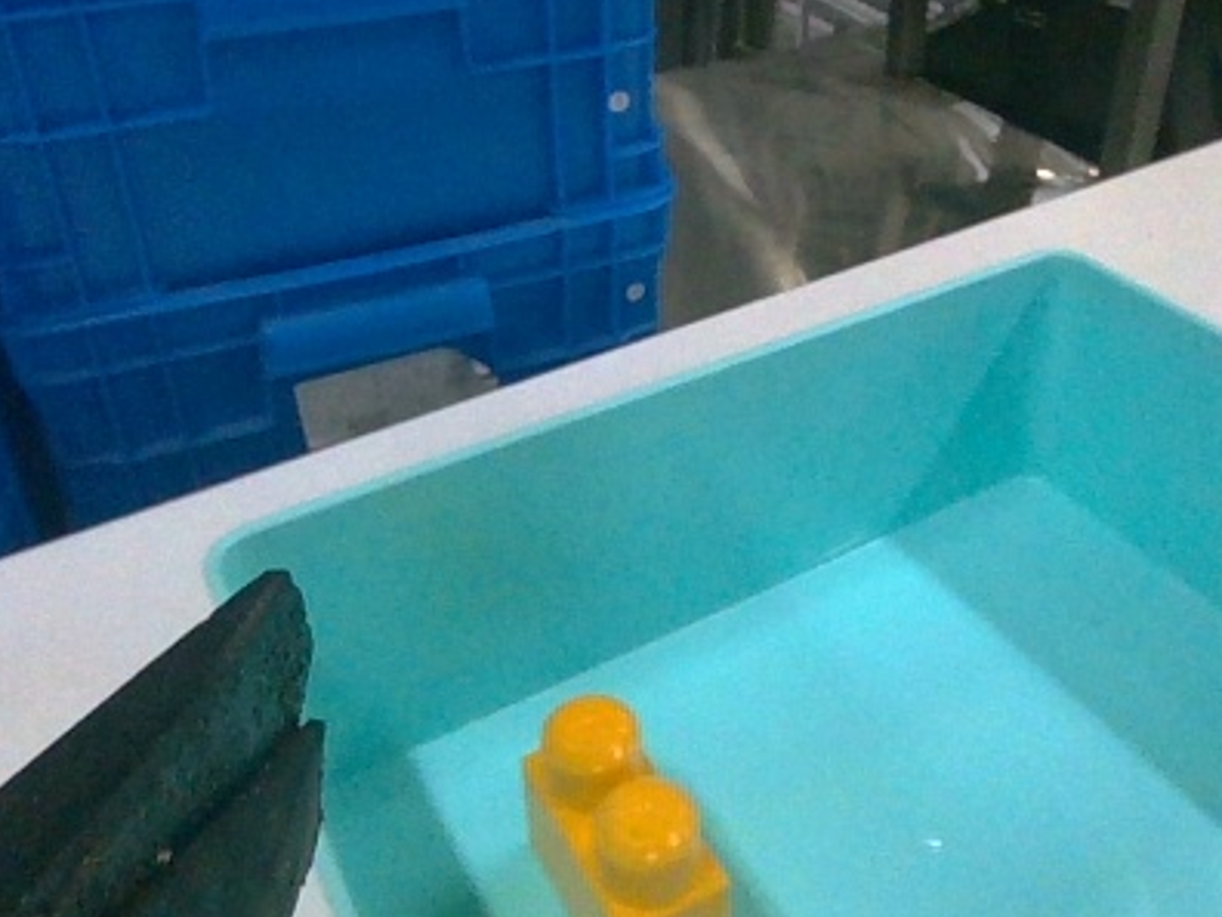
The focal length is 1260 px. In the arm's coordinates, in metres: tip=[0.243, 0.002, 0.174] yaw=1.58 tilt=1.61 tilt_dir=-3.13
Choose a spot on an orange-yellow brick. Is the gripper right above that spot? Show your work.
Orange-yellow brick: pixel (624, 859)
Where the gripper would land: below the picture
Gap right in the picture ≈ -0.032 m
Gap up in the picture ≈ 0.121 m
Picture right, in the arm's axes = (cos(yaw), sin(yaw)) = (cos(1.58), sin(1.58)) = (-0.009, 1.000)
Picture up, in the arm's axes = (-sin(yaw), cos(yaw)) = (-1.000, -0.009)
Move = gap right · picture right + gap up · picture up = -0.032 · (-0.009, 1.000) + 0.121 · (-1.000, -0.009) = (-0.121, -0.033) m
New position = tip + move = (0.243, 0.002) + (-0.121, -0.033) = (0.122, -0.031) m
Length of the move = √((-0.121)² + (-0.033)²) = 0.125 m
Lined up (within 0.02 m)? 0.125 ≥ 0.02, so no
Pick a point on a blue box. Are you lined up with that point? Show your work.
Blue box: pixel (634, 415)
Where the gripper would land: below the picture
Gap right in the picture ≈ -0.035 m
Gap up in the picture ≈ 0.245 m
Picture right, in the arm's axes = (cos(yaw), sin(yaw)) = (cos(1.58), sin(1.58)) = (-0.009, 1.000)
Picture up, in the arm's axes = (-sin(yaw), cos(yaw)) = (-1.000, -0.009)
Move = gap right · picture right + gap up · picture up = -0.035 · (-0.009, 1.000) + 0.245 · (-1.000, -0.009) = (-0.245, -0.037) m
New position = tip + move = (0.243, 0.002) + (-0.245, -0.037) = (-0.002, -0.035) m
Length of the move = √((-0.245)² + (-0.037)²) = 0.248 m
Lined up (within 0.02 m)? 0.248 ≥ 0.02, so no
